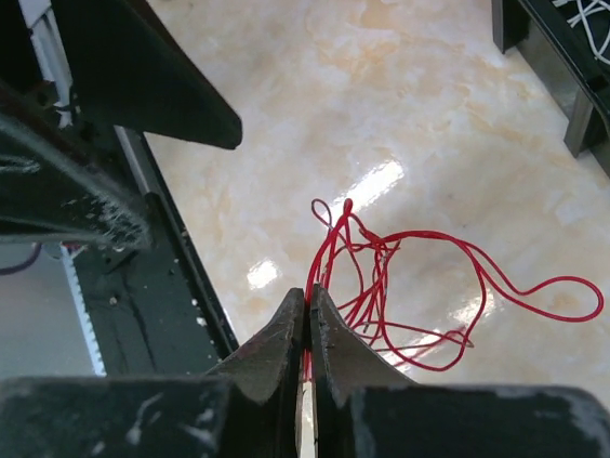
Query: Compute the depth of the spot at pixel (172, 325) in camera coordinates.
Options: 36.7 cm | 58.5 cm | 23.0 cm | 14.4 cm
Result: 36.7 cm
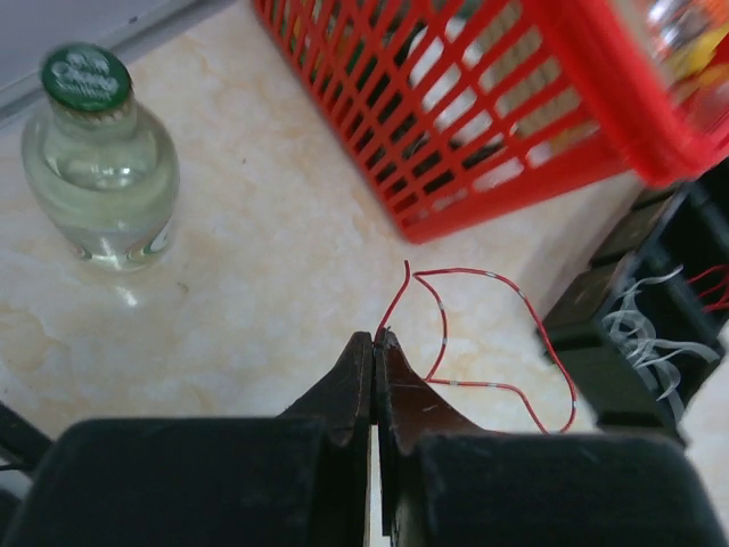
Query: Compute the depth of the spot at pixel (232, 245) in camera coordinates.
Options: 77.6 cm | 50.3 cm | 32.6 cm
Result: 32.6 cm
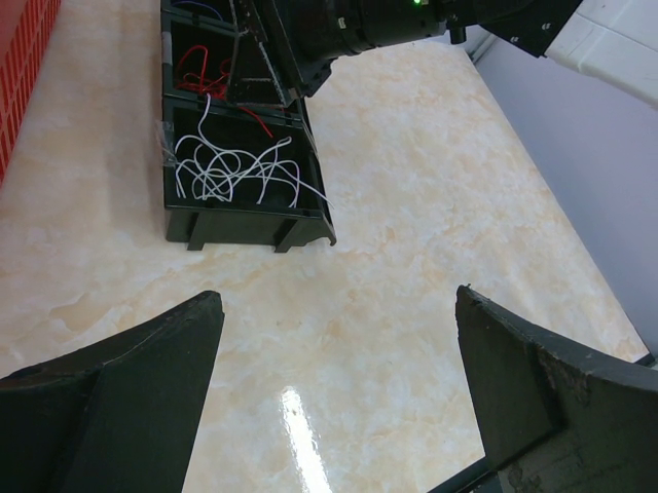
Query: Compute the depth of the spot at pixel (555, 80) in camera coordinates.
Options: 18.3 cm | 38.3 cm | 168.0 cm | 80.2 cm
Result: 80.2 cm
